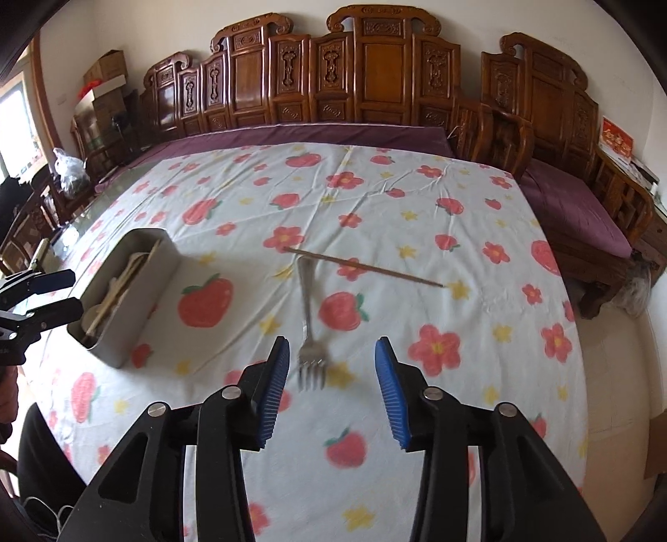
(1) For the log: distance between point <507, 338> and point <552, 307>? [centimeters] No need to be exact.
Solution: 10 centimeters
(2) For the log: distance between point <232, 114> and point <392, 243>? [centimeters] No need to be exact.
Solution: 137 centimeters
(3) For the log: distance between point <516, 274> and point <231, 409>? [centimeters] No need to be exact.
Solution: 36 centimeters
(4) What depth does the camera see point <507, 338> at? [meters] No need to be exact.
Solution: 0.23 meters
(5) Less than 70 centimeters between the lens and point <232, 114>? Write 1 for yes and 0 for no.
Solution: 0
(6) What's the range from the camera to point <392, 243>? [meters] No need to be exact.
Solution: 0.34 meters
